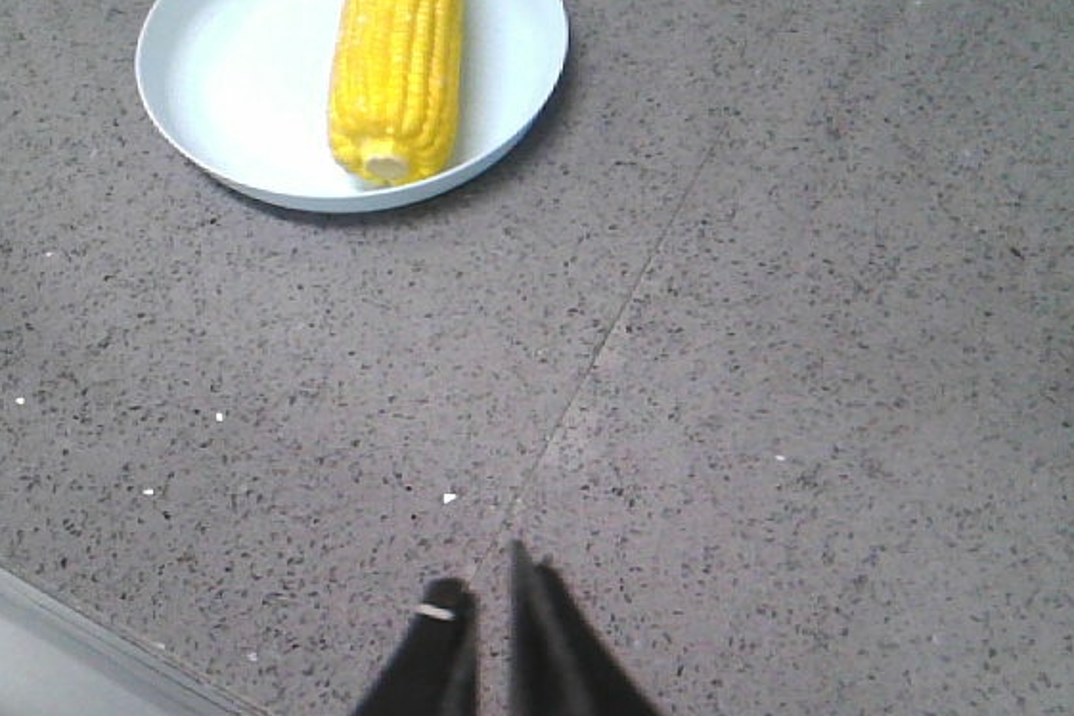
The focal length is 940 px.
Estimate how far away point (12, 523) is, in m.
0.318
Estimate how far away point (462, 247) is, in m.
0.372
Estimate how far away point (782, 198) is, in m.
0.381
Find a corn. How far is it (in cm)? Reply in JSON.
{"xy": [395, 89], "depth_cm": 35.4}
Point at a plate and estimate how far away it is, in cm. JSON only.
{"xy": [238, 37], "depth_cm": 43.4}
